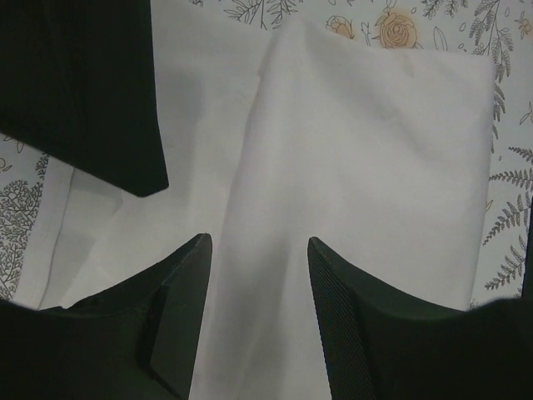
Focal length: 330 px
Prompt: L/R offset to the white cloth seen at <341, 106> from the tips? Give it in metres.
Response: 0.053 right

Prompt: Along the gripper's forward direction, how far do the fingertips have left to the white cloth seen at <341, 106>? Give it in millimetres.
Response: 100

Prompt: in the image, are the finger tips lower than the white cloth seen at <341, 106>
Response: yes

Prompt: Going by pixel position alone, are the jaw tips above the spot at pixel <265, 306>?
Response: yes

